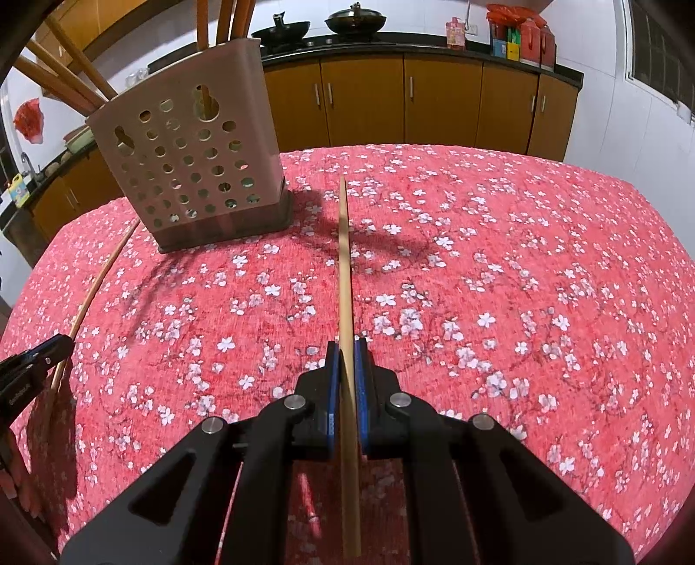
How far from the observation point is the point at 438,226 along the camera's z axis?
190 mm

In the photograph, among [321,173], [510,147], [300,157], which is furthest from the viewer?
[510,147]

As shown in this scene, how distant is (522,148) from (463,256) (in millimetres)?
1634

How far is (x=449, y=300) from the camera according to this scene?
0.146 meters

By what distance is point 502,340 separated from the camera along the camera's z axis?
12.6 centimetres

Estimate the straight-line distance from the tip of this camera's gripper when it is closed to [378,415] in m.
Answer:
0.054

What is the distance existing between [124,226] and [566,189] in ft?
1.823

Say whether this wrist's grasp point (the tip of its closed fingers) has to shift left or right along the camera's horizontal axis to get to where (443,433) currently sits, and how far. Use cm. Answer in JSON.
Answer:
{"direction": "right", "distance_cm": 2.6}

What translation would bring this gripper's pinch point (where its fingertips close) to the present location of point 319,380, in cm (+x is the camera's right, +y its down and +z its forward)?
(-1.1, -0.1, -3.7)

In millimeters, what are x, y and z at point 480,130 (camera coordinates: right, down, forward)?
(725, -825, 1158)

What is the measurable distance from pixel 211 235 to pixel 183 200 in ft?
0.129

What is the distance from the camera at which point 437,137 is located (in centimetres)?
121.2

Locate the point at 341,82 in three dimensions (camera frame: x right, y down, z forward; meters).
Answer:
(-0.025, -0.909, 0.977)

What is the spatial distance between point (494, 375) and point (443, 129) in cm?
141.9

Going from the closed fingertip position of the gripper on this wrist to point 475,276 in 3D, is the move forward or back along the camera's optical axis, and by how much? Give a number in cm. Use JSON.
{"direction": "forward", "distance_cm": 2.7}

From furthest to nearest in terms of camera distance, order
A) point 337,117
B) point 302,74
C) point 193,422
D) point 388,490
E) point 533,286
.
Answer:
point 337,117 > point 302,74 > point 533,286 > point 193,422 > point 388,490

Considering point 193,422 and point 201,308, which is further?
point 201,308

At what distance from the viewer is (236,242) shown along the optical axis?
0.198m

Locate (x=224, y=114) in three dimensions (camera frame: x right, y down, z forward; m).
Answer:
(-0.073, -0.100, 0.125)

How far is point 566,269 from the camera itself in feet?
0.500

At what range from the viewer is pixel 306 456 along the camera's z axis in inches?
2.57

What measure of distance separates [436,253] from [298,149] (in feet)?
4.195

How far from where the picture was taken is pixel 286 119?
1.095m

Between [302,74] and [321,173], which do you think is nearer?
[321,173]

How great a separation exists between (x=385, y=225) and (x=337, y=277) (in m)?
0.061

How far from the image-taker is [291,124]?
1.118 meters

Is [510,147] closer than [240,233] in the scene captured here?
No
